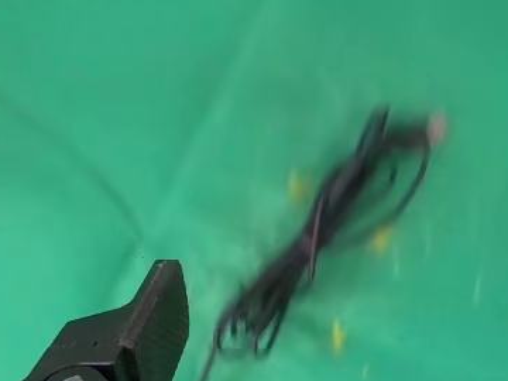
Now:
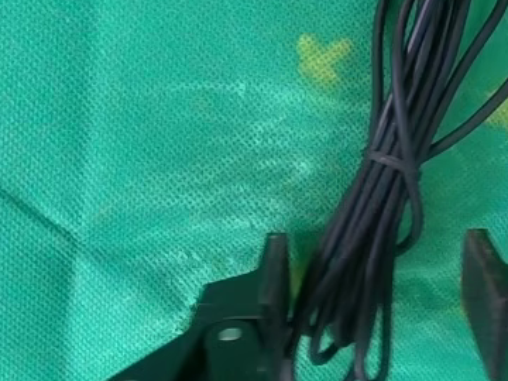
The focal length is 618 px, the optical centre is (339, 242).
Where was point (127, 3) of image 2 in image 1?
[216, 129]
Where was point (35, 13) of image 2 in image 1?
[173, 119]
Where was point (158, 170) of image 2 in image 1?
[200, 211]
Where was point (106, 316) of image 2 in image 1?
hidden
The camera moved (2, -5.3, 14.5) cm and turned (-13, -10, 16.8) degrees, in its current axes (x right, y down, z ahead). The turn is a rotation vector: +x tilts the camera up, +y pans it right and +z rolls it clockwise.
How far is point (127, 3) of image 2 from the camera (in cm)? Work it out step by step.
In image 1: (216, 129)
Lens distortion: small
Corrected for the turn = (216, 129) rotated by (13, 10, -16.8) degrees = (271, 9)
Disparity in x = 271 - 127 = 144 px
Pixels from centre = 271 - 339 = -68 px
Depth = (focal length * move right - pixels from centre * move ahead) / disparity = (618 * 2 - (-68) * 14.5) / 144 = (1236 - (-986)) / 144 = 2222 / 144 = 15.4 cm
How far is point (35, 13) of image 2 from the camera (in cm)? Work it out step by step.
In image 1: (173, 119)
Lens distortion: small
Corrected for the turn = (173, 119) rotated by (13, 10, -16.8) degrees = (227, 14)
Disparity in x = 227 - 35 = 192 px
Pixels from centre = 227 - 339 = -112 px
Depth = (focal length * move right - pixels from centre * move ahead) / disparity = (618 * 2 - (-112) * 14.5) / 192 = (1236 - (-1624)) / 192 = 2860 / 192 = 14.9 cm
